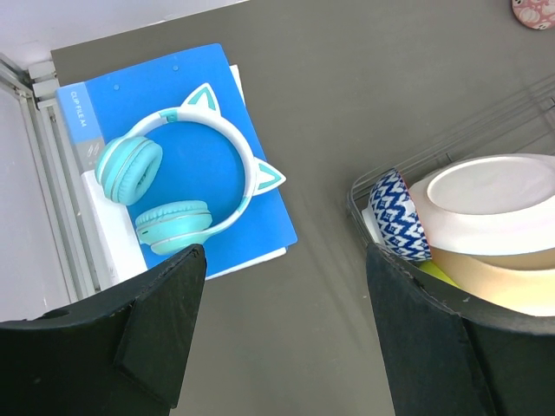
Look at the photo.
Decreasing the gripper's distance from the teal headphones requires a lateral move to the left.
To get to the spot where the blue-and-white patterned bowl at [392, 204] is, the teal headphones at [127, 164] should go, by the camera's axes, 296 millimetres right, 46 millimetres down and 20 millimetres back.
